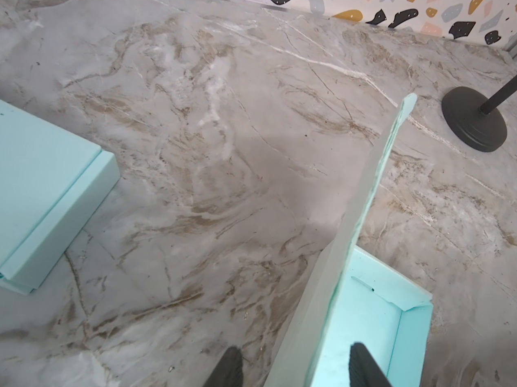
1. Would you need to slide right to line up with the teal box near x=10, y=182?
No
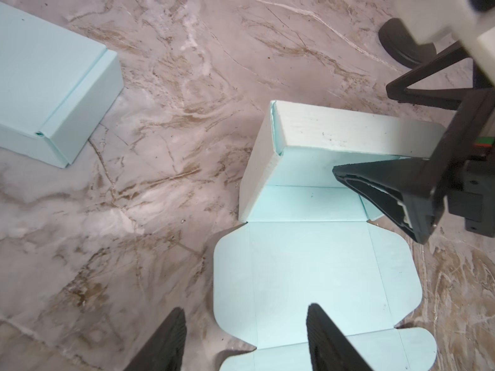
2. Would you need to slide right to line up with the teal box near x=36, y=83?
No
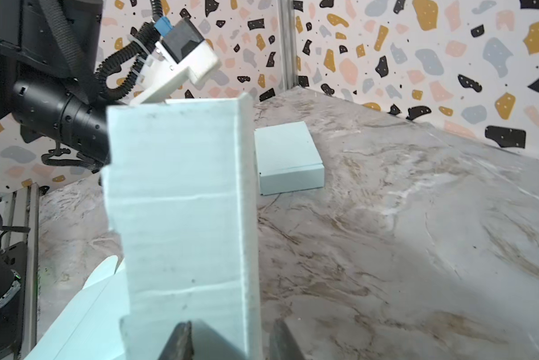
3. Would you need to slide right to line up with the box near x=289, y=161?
Yes
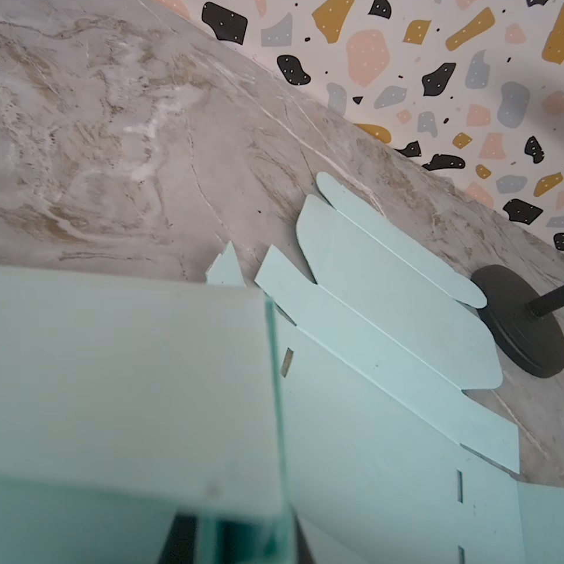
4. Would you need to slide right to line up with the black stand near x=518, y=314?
Yes
